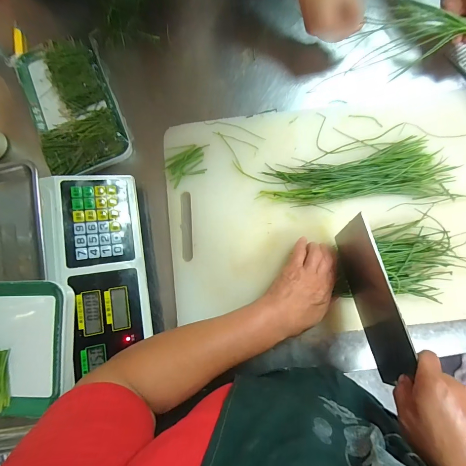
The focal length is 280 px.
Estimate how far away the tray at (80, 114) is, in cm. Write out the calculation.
Endpoints: (52, 41), (95, 171)
True size ~ 23.4 cm
Size in the image = sqrt((95 - 52)**2 + (171 - 41)**2) = 137 px
Depth = focal length * true size / size in the image = 280 * 23.4 / 137 = 47.8 cm
